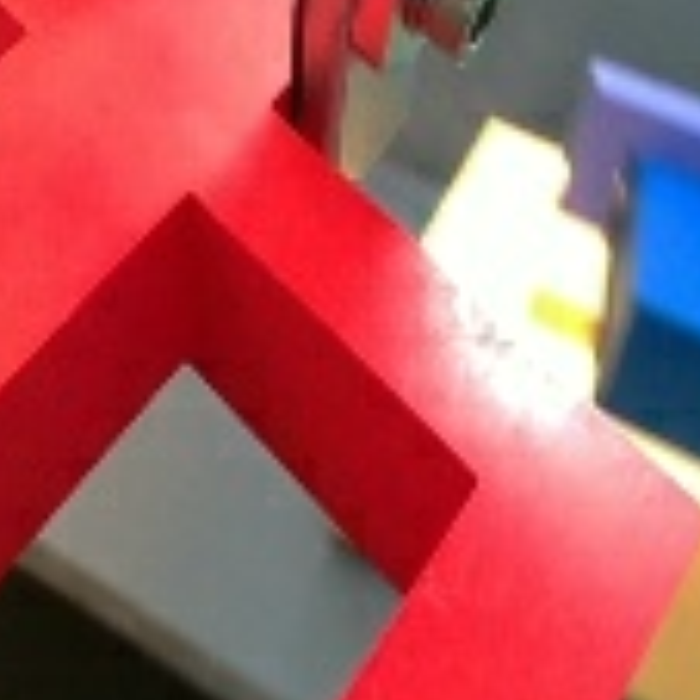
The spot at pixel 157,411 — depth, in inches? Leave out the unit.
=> 12.4
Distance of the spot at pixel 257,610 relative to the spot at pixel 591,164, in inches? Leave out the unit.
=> 8.2
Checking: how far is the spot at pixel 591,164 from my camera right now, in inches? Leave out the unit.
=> 15.6
